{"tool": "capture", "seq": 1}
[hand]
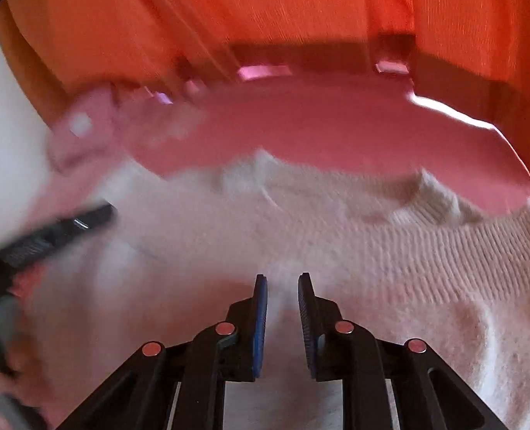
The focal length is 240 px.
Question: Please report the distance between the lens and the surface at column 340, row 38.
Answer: Approximately 0.257 meters

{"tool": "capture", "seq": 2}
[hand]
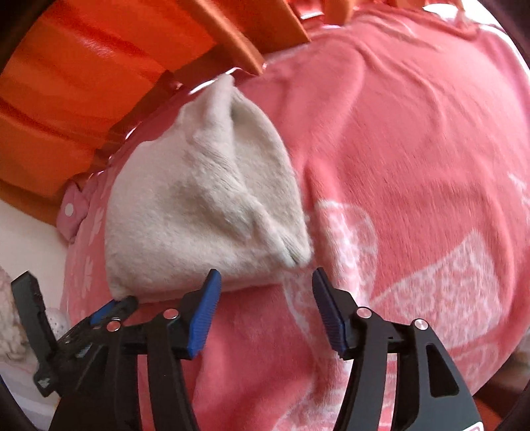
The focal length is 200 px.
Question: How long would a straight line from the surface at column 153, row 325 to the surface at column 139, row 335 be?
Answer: Approximately 0.008 meters

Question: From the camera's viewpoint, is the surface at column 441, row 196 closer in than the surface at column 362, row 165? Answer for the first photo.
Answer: Yes

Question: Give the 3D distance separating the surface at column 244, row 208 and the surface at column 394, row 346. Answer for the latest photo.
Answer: Approximately 0.124 meters

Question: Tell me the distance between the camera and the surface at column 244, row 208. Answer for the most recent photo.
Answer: Approximately 0.142 meters

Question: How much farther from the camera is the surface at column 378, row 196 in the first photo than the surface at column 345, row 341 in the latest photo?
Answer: 0.132 meters

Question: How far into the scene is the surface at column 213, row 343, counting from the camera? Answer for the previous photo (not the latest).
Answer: Approximately 0.070 meters

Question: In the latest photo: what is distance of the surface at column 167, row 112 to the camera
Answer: Approximately 0.461 meters

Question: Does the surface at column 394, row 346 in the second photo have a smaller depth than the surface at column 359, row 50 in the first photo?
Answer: Yes

